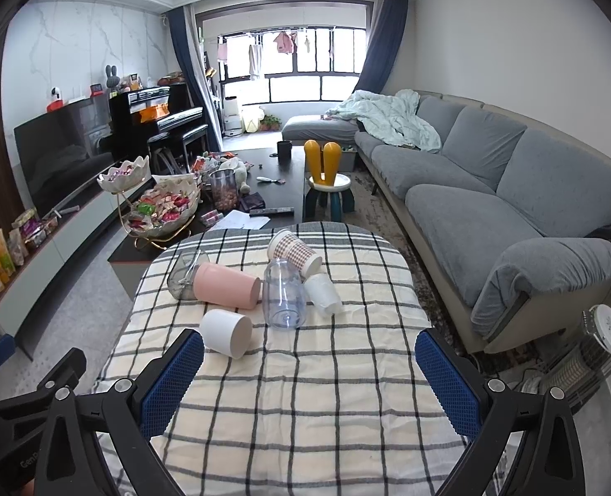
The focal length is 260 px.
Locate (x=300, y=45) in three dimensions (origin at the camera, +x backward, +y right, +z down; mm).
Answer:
(-3122, -95, -3237)

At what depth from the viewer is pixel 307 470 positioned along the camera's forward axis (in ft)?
0.72

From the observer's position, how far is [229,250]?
57.8cm

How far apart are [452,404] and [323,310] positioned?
34.5 cm

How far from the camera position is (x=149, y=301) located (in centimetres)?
44.8

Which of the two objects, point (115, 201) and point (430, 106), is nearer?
point (115, 201)

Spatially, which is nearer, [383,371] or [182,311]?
[383,371]

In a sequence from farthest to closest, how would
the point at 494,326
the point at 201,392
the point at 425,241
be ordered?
the point at 425,241
the point at 494,326
the point at 201,392

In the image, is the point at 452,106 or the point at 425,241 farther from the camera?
the point at 452,106

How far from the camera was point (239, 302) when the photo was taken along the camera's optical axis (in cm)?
41.5

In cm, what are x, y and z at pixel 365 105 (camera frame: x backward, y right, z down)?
(-229.6, 61.5, -148.0)

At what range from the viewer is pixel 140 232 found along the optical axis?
0.67m

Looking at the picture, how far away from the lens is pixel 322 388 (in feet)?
1.04

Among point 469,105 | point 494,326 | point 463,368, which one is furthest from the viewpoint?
point 469,105

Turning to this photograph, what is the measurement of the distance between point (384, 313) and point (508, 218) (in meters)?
0.90

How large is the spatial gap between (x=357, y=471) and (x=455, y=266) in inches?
27.55

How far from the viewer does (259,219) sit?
857 millimetres

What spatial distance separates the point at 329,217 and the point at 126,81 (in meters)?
2.45

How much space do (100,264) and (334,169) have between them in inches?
65.92

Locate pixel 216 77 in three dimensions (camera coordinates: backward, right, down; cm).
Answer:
(-356.2, -157.0, -300.9)

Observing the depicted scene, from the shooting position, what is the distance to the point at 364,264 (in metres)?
0.53

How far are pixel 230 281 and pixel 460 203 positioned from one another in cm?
97.1

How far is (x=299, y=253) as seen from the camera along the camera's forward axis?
477mm
